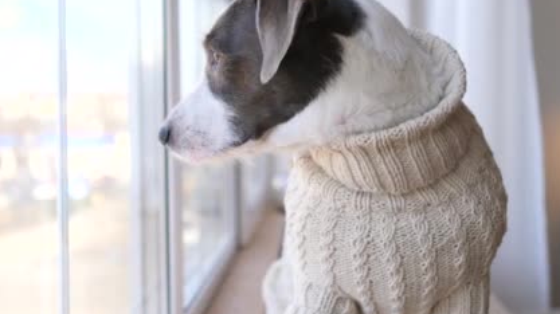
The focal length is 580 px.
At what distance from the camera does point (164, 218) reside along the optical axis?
1.01 m

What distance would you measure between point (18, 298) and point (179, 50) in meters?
0.48

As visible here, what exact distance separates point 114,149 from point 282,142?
352 mm

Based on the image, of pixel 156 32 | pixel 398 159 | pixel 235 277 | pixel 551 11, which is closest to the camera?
pixel 398 159

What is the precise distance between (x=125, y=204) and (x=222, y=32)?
0.41m

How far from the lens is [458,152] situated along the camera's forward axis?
0.76 m

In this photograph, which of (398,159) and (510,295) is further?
(510,295)

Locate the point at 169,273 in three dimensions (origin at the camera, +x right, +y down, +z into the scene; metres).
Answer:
(-0.19, 0.20, 1.01)

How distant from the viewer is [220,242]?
162cm

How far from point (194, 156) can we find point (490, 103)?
3.86 feet

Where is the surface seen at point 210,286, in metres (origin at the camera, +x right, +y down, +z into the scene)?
(-0.15, 0.28, 1.27)

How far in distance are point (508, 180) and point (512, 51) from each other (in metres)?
0.38

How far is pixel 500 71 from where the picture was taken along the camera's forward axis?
1.69m

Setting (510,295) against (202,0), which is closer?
(202,0)

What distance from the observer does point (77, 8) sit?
0.81 meters

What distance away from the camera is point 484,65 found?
1.67 m

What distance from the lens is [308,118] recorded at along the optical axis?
74 cm

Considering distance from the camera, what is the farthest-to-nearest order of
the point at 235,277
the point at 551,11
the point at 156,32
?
1. the point at 551,11
2. the point at 235,277
3. the point at 156,32

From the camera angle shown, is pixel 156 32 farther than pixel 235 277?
No

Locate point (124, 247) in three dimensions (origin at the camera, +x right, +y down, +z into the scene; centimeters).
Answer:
(-28, 16, 104)

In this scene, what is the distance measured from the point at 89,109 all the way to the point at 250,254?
0.86 m

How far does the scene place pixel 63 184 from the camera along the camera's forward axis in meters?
0.75

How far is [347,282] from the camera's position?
2.42 ft
